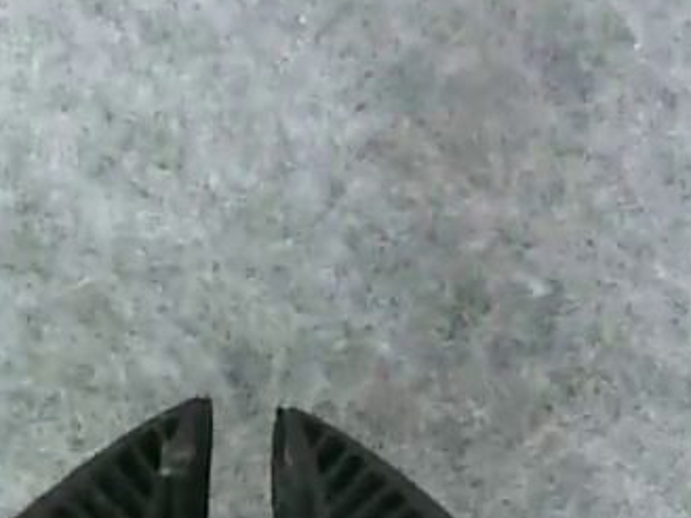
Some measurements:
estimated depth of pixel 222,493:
5.7 inches
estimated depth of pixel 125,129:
6.0 inches
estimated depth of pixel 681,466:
6.5 inches
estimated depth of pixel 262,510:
5.7 inches
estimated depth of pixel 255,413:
5.9 inches
